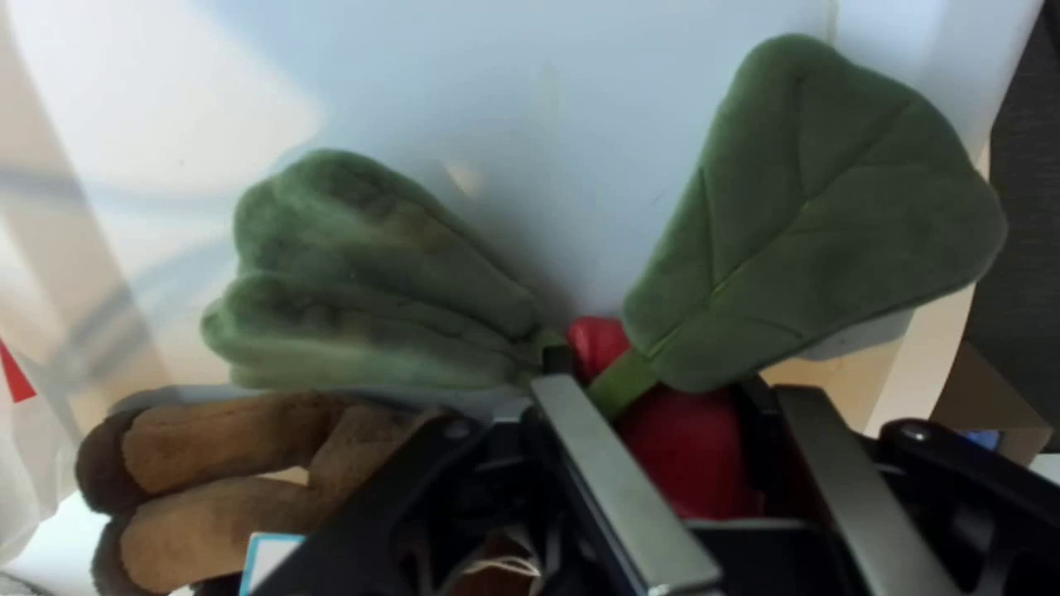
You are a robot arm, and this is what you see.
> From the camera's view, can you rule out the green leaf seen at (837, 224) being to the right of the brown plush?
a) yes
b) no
b
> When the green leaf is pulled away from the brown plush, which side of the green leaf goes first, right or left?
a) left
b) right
b
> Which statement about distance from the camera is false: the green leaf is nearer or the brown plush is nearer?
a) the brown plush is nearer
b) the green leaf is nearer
a
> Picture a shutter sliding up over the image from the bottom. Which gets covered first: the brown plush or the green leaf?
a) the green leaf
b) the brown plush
b
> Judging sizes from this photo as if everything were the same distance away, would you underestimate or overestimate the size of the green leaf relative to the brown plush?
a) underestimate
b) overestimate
b
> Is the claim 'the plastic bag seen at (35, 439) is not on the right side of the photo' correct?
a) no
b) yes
b
